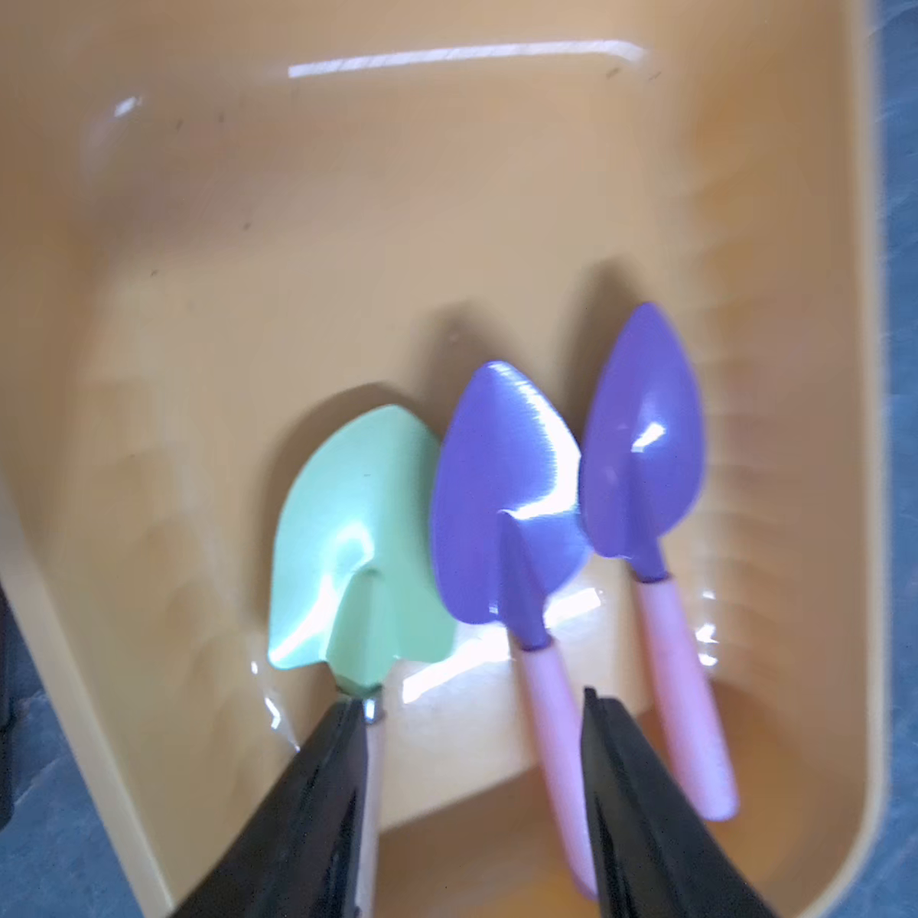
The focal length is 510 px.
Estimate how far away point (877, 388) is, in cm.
17.6
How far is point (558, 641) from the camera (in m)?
0.233
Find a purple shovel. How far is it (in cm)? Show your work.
Location: (645, 422)
Edges: (628, 322), (668, 753)
Apparent size = √((668 - 628)² + (753 - 322)²) = 433 px
Actual size ≈ 18.2 cm
Distance = focal length · actual size / apparent size = 510 · 18.2 / 433 = 21.4 cm
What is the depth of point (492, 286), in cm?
19.9
